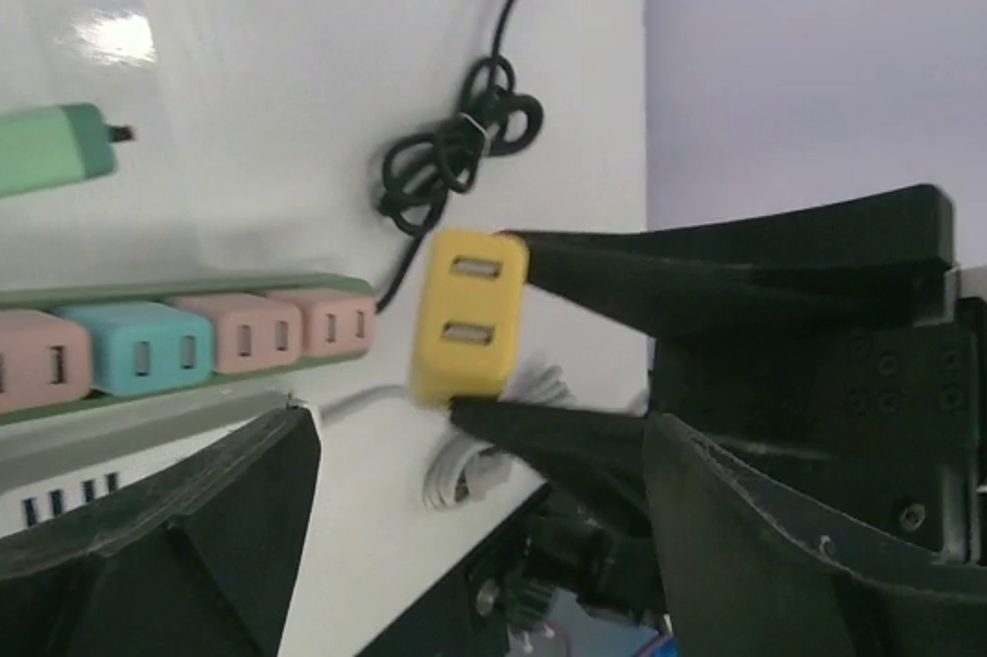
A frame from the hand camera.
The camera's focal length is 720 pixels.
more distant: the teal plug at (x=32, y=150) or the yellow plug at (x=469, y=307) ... teal plug
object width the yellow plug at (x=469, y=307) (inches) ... 1
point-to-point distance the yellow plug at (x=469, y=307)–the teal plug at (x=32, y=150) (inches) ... 7
